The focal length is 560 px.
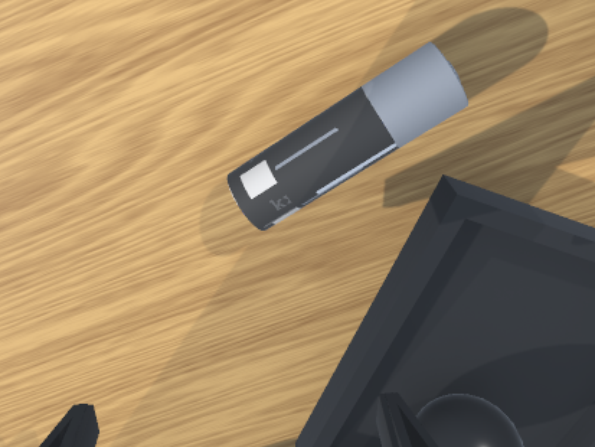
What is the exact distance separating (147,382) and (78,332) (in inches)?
1.36

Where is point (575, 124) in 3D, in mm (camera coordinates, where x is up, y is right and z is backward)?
(31, 88, -178)

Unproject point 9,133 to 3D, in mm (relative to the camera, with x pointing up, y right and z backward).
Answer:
(27, -88, -167)

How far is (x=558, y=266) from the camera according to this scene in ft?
0.658

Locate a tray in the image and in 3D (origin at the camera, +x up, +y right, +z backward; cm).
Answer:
[496, 338], at (-4.4, 7.6, -21.5)

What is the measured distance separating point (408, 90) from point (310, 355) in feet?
0.372

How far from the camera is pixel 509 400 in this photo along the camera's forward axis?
23.2cm

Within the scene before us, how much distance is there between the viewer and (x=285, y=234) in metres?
0.191

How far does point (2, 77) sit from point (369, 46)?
10.7 cm

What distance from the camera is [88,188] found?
178 millimetres

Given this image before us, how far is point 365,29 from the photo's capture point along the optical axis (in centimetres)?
16.0

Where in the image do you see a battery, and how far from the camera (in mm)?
[349, 137], 154 mm

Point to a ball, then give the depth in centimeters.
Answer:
[477, 441], 19.6 centimeters

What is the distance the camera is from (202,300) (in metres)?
0.202

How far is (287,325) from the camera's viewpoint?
210 mm

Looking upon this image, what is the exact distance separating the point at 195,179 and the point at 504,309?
12.3 cm

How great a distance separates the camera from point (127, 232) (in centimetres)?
18.7
